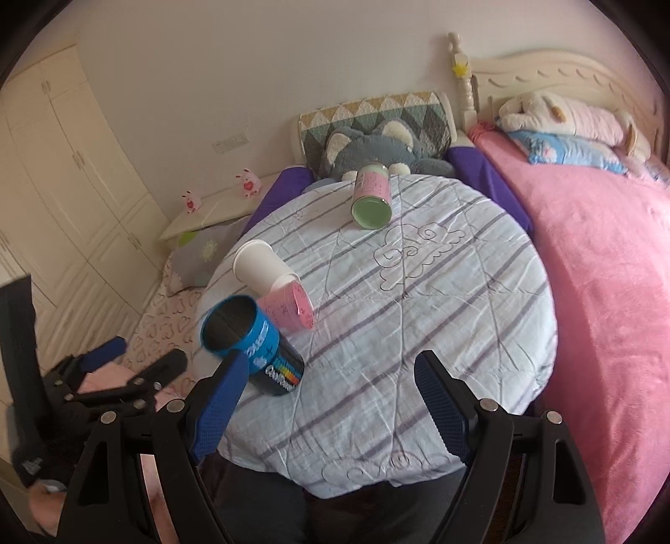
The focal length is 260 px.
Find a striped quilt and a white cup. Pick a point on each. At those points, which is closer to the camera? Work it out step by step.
Striped quilt: pixel (452, 278), depth ≈ 30.9 cm
White cup: pixel (259, 269), depth ≈ 34.4 cm
Depths: 30.9 < 34.4
Closer: striped quilt
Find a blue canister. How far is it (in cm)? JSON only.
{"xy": [235, 324], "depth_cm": 23.2}
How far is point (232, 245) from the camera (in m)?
1.131
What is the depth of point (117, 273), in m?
1.421
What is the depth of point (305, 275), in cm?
39.8
